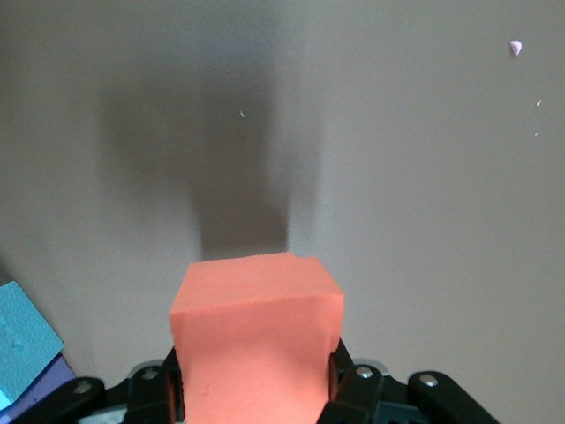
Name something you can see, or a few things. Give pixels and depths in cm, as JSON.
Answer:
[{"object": "orange block", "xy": [256, 340], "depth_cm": 12.2}]

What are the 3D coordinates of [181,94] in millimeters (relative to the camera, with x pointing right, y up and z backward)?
(-67, 77, -222)

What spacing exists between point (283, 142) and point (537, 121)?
196 millimetres

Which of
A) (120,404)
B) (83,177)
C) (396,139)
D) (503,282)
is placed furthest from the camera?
(503,282)

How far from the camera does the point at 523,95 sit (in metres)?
0.253

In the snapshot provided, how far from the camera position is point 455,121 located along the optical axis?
0.250 meters

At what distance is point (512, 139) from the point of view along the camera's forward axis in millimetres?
258

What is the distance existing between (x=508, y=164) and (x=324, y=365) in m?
0.228

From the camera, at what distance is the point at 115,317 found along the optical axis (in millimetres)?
245

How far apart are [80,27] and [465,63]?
0.843 feet

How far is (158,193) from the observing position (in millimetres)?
232

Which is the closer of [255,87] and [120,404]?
[120,404]

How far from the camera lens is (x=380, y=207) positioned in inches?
10.03

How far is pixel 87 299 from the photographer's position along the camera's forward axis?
239mm

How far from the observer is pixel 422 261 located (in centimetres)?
26.8

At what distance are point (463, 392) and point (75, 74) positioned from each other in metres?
0.256

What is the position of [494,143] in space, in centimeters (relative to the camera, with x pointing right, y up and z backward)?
(16.0, 5.3, -25.7)

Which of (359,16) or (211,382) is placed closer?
(211,382)
